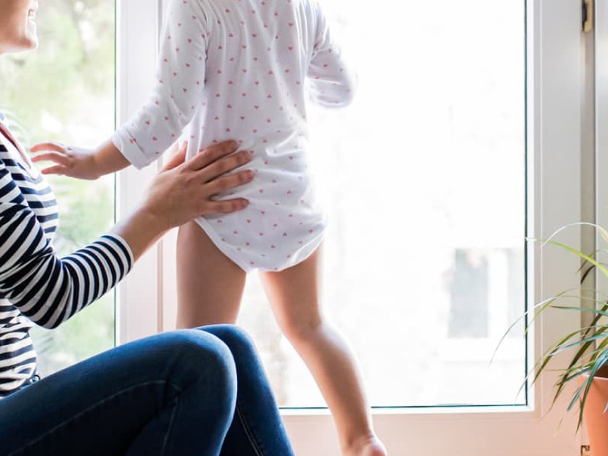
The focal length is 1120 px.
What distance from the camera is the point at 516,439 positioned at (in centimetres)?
202

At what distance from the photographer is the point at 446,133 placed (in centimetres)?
204

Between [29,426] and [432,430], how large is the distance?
812mm

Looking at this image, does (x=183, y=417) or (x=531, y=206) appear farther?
(x=531, y=206)

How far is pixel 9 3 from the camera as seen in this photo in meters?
1.66

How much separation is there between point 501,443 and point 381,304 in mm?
332

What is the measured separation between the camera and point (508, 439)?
6.64 feet

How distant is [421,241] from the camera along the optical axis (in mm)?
2054

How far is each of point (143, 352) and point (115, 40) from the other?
2.41 ft

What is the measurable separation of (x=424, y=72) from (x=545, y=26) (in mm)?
235

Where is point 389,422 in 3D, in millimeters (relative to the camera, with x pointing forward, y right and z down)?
(2028, 154, 349)

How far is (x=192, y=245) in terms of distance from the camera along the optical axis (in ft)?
6.07

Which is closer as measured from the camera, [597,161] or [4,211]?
[4,211]

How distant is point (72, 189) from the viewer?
2.06 metres

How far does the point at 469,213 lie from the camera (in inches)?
80.5

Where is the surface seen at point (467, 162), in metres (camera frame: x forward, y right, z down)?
(2.04, 0.30, -0.12)

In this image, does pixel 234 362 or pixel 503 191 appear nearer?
pixel 234 362

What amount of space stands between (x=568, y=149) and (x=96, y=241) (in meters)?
0.87

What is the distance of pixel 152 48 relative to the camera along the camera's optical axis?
200 cm

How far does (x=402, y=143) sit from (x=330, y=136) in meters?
0.13

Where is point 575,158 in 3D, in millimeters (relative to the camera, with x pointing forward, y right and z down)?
(1999, 491, -125)
